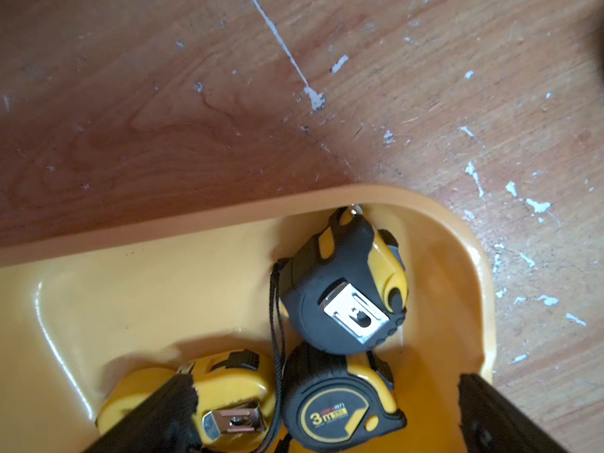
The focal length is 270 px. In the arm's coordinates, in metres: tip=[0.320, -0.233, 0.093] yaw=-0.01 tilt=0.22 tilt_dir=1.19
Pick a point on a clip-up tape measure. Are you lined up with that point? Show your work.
Clip-up tape measure: at (343, 288)
Spot straight below the gripper: (313, 324)
Offset right in the picture ≈ 0.014 m
Offset up in the picture ≈ 0.019 m
Picture right, in the arm's axes = (cos(yaw), sin(yaw)) = (cos(-0.01), sin(-0.01)) = (1.000, -0.010)
Picture up, in the arm's axes = (-sin(yaw), cos(yaw)) = (0.010, 1.000)
Move = offset right * picture right + offset up * picture up = 0.014 * (1.000, -0.010) + 0.019 * (0.010, 1.000) = (0.014, 0.019) m
Goal = tip + move = (0.320, -0.233) + (0.014, 0.019) = (0.334, -0.214) m
Length of the move = sqrt(0.014^2 + 0.019^2) = 0.024 m
Lined up (within 0.02 m)? 0.024 >= 0.02, so no
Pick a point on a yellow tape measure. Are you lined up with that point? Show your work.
Yellow tape measure: at (224, 388)
Spot straight below the gripper: (313, 324)
Offset right in the picture ≈ -0.051 m
Offset up in the picture ≈ -0.046 m
Picture right, in the arm's axes = (cos(yaw), sin(yaw)) = (cos(-0.01), sin(-0.01)) = (1.000, -0.010)
Picture up, in the arm's axes = (-sin(yaw), cos(yaw)) = (0.010, 1.000)
Move = offset right * picture right + offset up * picture up = -0.051 * (1.000, -0.010) + (-0.046) * (0.010, 1.000) = (-0.051, -0.045) m
Goal = tip + move = (0.320, -0.233) + (-0.051, -0.045) = (0.269, -0.278) m
Length of the move = sqrt((-0.051)^2 + (-0.045)^2) = 0.068 m
Lined up (within 0.02 m)? 0.068 >= 0.02, so no
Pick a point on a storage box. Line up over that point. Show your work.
Storage box: at (141, 292)
Spot straight below the gripper: (313, 324)
Offset right in the picture ≈ -0.101 m
Offset up in the picture ≈ 0.001 m
Picture right, in the arm's axes = (cos(yaw), sin(yaw)) = (cos(-0.01), sin(-0.01)) = (1.000, -0.010)
Picture up, in the arm's axes = (-sin(yaw), cos(yaw)) = (0.010, 1.000)
Move = offset right * picture right + offset up * picture up = -0.101 * (1.000, -0.010) + 0.001 * (0.010, 1.000) = (-0.101, 0.002) m
Goal = tip + move = (0.320, -0.233) + (-0.101, 0.002) = (0.219, -0.231) m
Length of the move = sqrt((-0.101)^2 + 0.002^2) = 0.101 m
Lined up already (within 0.02 m)? 0.101 >= 0.02, so no
